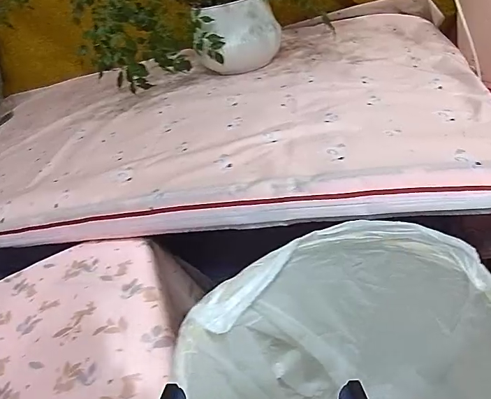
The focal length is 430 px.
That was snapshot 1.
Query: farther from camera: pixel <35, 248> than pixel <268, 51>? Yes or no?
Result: no
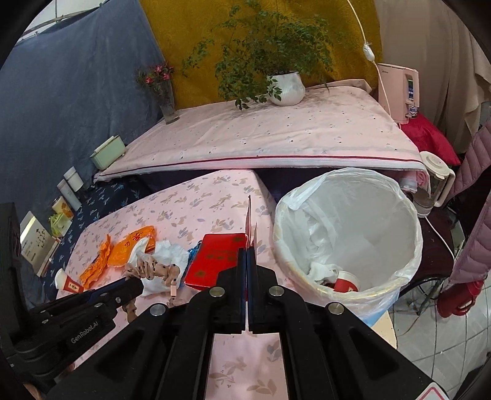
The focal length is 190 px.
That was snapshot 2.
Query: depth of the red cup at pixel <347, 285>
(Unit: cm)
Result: 35.3 centimetres
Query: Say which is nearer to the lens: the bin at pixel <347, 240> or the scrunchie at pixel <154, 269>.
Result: the scrunchie
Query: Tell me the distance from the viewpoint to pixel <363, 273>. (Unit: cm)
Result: 36.3 centimetres
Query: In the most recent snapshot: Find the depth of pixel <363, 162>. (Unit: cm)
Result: 34.0 centimetres
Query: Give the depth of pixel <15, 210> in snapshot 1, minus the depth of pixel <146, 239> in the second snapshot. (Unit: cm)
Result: 20.5 centimetres
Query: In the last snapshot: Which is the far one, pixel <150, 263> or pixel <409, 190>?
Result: pixel <409, 190>
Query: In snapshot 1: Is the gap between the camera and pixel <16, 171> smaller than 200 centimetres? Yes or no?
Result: yes
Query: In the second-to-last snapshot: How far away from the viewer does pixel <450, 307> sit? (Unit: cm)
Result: 32.2 centimetres
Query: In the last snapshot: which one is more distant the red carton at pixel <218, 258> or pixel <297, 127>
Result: pixel <297, 127>
